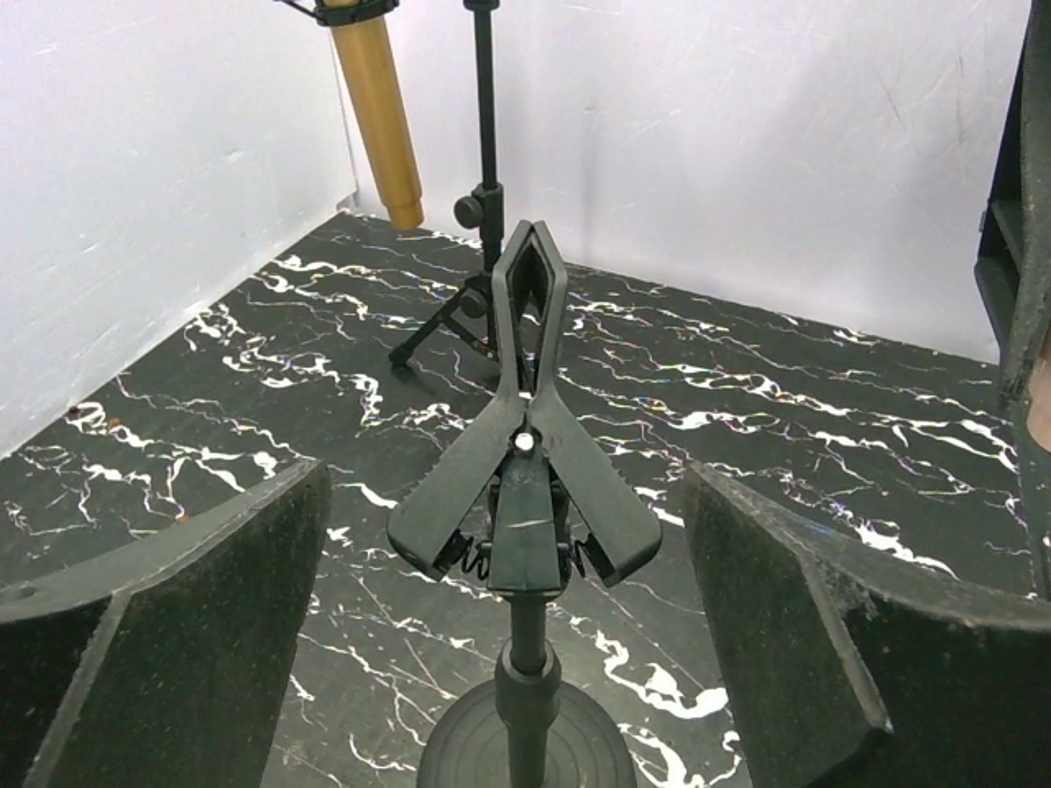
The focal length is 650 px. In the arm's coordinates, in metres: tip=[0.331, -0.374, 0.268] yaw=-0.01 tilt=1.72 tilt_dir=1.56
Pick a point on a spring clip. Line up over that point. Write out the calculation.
Spring clip: pixel (526, 445)
Going straight down, the gripper lands at: (505, 477)
Offset right in the picture: about 0.004 m
Offset up in the picture: about -0.012 m, after correcting for the viewing angle (in raw pixels, the point is above the landing spot)
Picture right, in the arm's axes = (cos(yaw), sin(yaw)) = (cos(-0.01), sin(-0.01)) = (1.000, -0.010)
Picture up, in the arm's axes = (-sin(yaw), cos(yaw)) = (0.010, 1.000)
Move = offset right * picture right + offset up * picture up = 0.004 * (1.000, -0.010) + (-0.012) * (0.010, 1.000) = (0.004, -0.012) m
Goal = tip + move = (0.331, -0.374) + (0.004, -0.012) = (0.335, -0.386) m
Length of the move = sqrt(0.004^2 + (-0.012)^2) = 0.013 m
Lined up before the move (within 0.02 m)? 0.013 < 0.02, so yes
